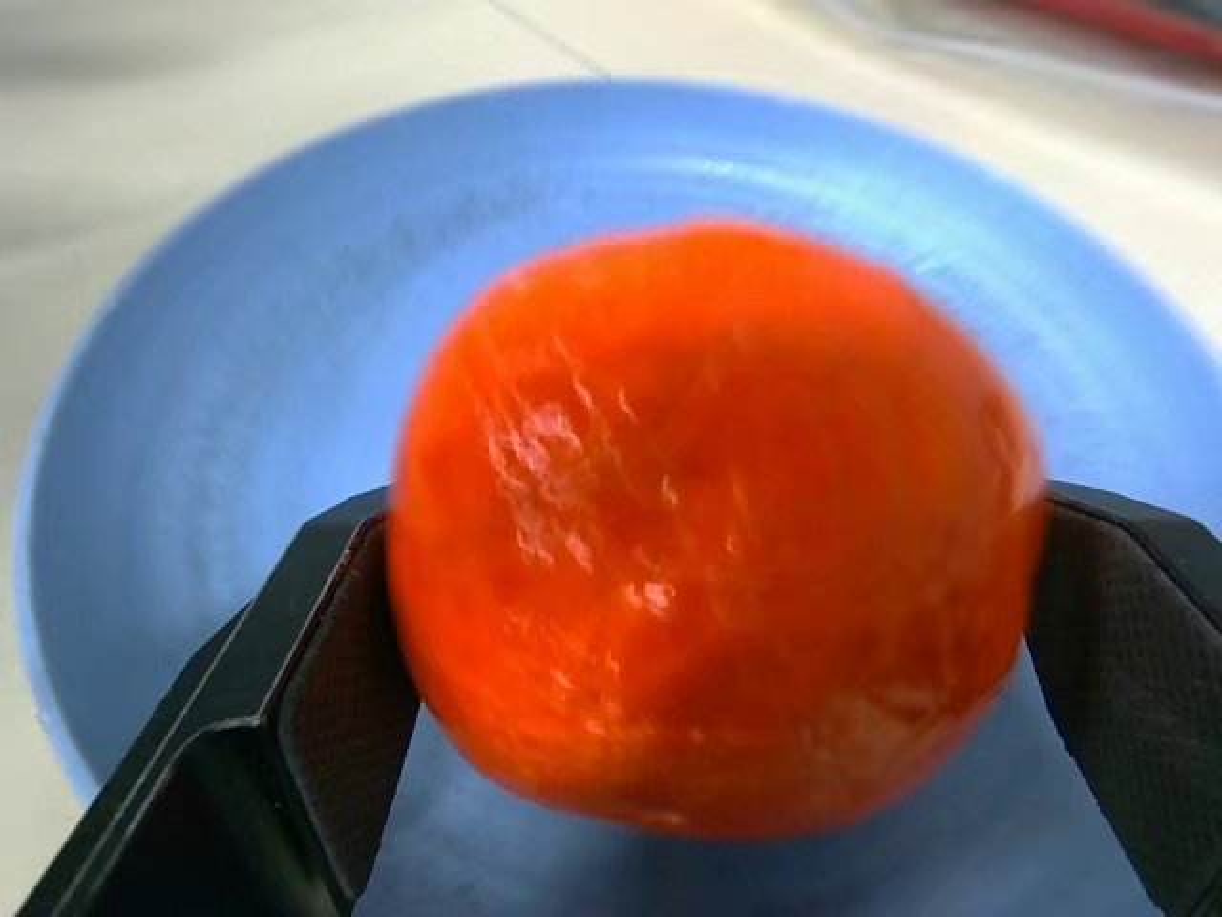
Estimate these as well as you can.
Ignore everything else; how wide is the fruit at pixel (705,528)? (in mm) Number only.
62
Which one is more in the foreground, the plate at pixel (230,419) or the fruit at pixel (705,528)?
fruit
